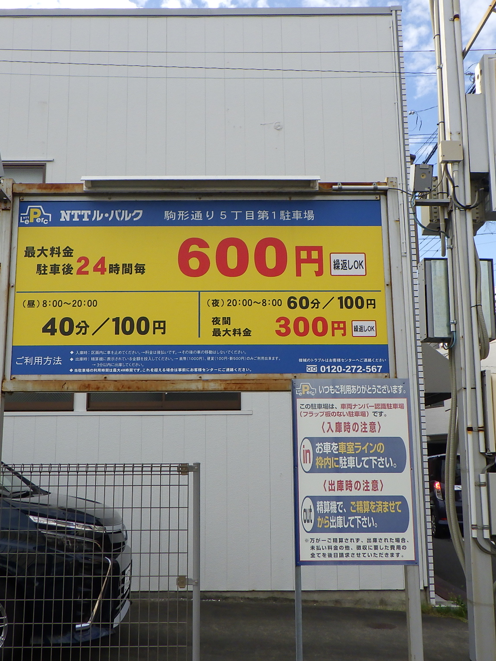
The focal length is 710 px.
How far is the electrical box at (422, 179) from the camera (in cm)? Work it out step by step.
Endpoints: (422, 163), (422, 192)
Real size ≈ 16.0 cm
Size in pixels = 192 − 163 = 29 px
Depth = focal length × real size ÷ size in pixels = 710 × 16.0 ÷ 29 = 391.7 cm
